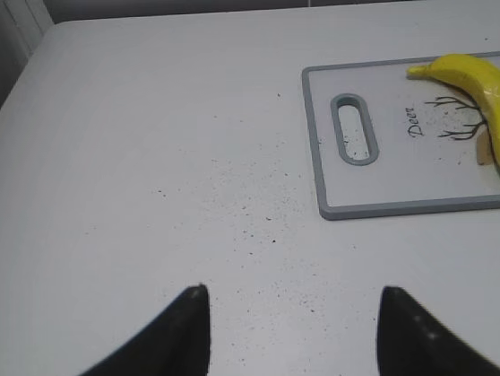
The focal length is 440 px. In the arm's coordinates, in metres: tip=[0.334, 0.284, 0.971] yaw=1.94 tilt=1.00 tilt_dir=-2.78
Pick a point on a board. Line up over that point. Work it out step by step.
Board: pixel (426, 201)
Spot straight below the gripper: below the image
Error right in the image ≈ 0.128 m
Error up in the image ≈ 0.199 m
Image right, in the arm's axes = (cos(yaw), sin(yaw)) = (cos(1.94), sin(1.94)) = (-0.361, 0.933)
Image up, in the arm's axes = (-sin(yaw), cos(yaw)) = (-0.933, -0.361)
Move = error right × image right + error up × image up = 0.128 × (-0.361, 0.933) + 0.199 × (-0.933, -0.361) = (-0.232, 0.048) m
New position = tip + move = (0.334, 0.284) + (-0.232, 0.048) = (0.102, 0.332) m
Distance to move = √((-0.232)² + 0.048²) = 0.237 m
Already lined up (within 0.02 m)? 0.237 ≥ 0.02, so no
